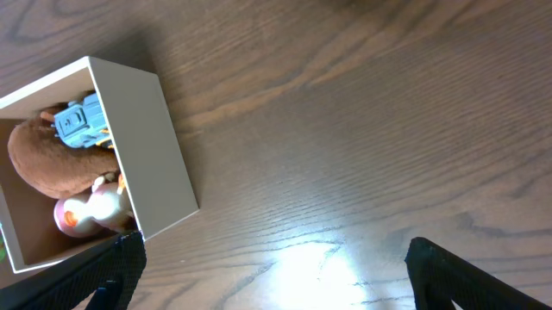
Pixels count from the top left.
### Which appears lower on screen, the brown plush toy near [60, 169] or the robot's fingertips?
The robot's fingertips.

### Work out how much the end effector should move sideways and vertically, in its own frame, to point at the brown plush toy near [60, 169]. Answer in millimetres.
Left: 244 millimetres and down: 76 millimetres.

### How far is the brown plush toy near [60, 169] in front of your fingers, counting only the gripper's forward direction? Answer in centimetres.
~21 centimetres.

